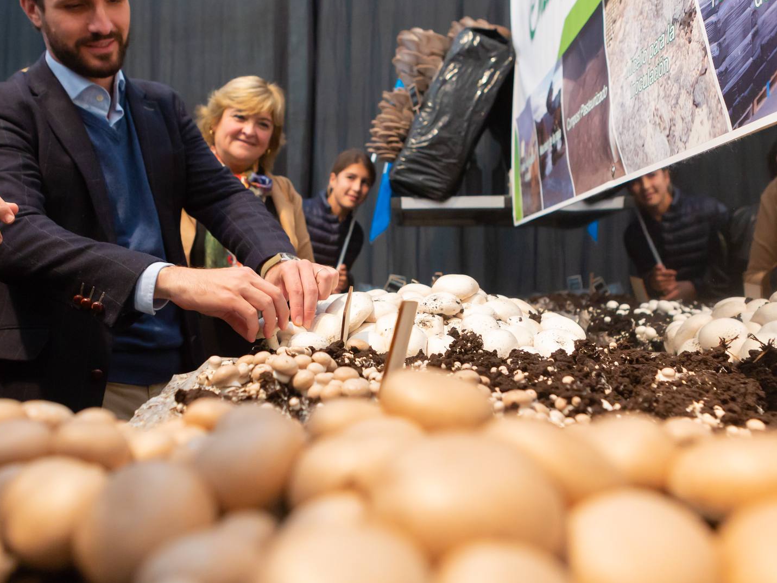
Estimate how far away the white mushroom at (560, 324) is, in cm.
114.5
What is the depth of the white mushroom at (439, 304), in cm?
112.0
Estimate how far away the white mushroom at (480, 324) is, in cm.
102.6
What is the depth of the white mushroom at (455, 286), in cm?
126.1
